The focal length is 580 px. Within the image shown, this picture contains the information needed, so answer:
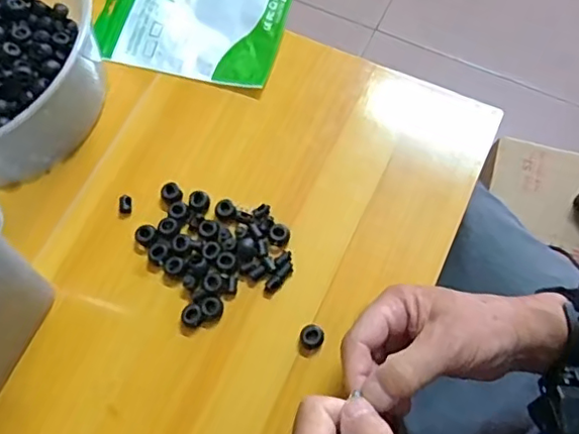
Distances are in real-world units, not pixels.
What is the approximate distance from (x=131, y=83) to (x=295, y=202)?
7.58 inches

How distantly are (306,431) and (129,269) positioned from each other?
21.8 centimetres

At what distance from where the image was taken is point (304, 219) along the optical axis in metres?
0.469

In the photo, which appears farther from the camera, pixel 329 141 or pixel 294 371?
pixel 329 141

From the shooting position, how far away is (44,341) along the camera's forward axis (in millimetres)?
458

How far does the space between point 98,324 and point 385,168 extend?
26.2cm

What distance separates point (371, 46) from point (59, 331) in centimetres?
81.1

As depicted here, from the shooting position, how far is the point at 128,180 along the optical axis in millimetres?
494

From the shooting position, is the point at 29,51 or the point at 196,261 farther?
the point at 29,51

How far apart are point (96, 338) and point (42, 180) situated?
0.484 ft

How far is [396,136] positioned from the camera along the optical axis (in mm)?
486

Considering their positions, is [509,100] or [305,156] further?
[509,100]

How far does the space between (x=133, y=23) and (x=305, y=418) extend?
0.400 meters

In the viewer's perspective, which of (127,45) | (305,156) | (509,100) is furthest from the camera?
(509,100)

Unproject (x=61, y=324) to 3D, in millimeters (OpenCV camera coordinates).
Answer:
(-178, 84, 465)

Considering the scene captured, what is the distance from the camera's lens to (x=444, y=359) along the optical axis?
335 millimetres

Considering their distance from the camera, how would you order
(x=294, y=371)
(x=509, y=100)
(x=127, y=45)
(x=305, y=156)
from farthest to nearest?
1. (x=509, y=100)
2. (x=127, y=45)
3. (x=305, y=156)
4. (x=294, y=371)

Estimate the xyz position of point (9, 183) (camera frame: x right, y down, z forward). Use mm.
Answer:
(-233, -29, 497)

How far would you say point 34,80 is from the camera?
501 mm

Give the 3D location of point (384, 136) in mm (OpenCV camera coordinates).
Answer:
(82, -69, 487)

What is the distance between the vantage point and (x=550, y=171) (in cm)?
74.9

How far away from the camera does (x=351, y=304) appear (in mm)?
450

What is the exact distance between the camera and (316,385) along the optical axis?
0.433 meters
